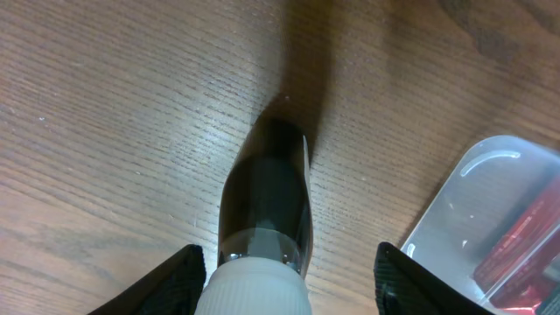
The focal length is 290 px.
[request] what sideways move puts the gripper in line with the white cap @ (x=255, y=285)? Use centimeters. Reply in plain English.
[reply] I need to move sideways to line up with the white cap @ (x=255, y=285), and the move is 0.5 cm left.
